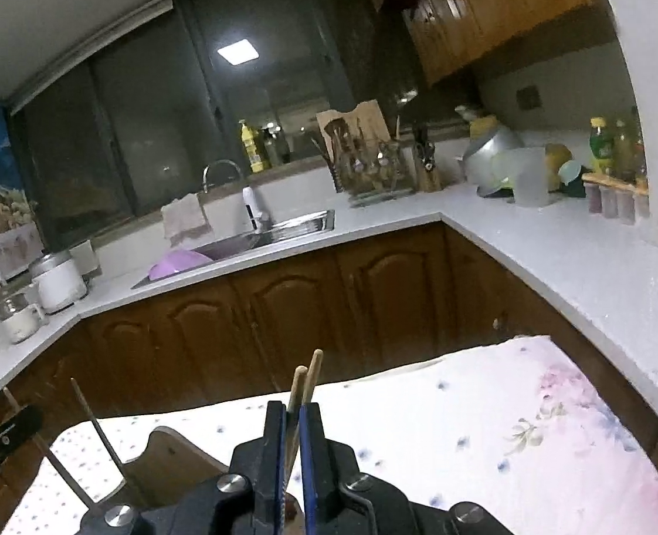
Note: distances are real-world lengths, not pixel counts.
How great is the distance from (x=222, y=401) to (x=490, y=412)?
122.4 cm

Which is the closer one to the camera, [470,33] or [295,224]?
[470,33]

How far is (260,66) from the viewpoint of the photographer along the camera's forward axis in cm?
163.0

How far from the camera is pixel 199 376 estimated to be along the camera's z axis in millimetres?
1301

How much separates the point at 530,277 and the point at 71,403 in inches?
58.39

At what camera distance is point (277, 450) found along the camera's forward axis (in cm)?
8.6

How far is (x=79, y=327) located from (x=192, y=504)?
1533mm

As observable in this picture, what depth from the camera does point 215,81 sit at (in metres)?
1.650

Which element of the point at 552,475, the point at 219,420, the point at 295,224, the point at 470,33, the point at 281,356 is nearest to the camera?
the point at 552,475

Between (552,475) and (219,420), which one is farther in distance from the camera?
(219,420)

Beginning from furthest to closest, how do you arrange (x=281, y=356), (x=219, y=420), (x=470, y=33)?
(x=281, y=356)
(x=470, y=33)
(x=219, y=420)

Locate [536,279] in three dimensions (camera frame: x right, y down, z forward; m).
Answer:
(0.336, 0.008, 0.515)

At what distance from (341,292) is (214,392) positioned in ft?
2.146

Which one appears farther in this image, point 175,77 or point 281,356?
point 175,77

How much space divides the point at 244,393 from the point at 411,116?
1.474 meters

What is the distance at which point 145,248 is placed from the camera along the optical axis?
5.653ft

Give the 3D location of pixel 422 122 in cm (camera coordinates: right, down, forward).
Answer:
(46.9, -72.0, 164.8)

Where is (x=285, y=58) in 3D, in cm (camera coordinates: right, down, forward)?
(-18.8, -107.5, 161.8)

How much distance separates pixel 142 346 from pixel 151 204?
90.1 cm

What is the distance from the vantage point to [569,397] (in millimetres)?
317

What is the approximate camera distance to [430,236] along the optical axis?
112.1 centimetres

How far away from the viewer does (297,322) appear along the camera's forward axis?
4.004 feet

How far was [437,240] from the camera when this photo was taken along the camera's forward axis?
1124mm
